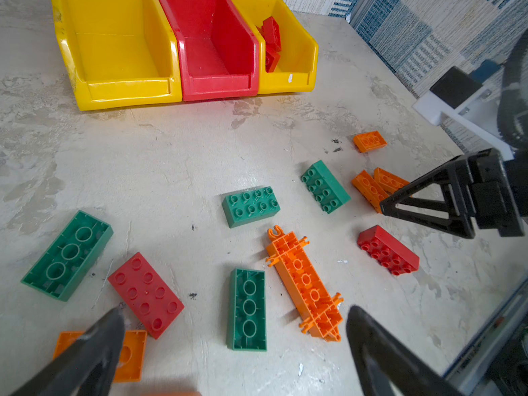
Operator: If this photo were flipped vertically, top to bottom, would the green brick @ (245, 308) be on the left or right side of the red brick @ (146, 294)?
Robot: Right
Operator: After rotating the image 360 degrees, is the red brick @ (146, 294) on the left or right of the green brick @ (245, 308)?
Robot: Left
